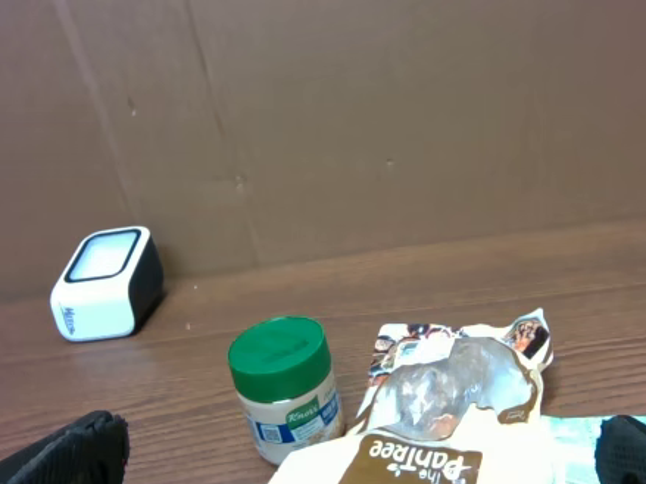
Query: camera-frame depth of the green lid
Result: 298 mm
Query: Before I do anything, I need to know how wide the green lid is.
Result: 62 mm
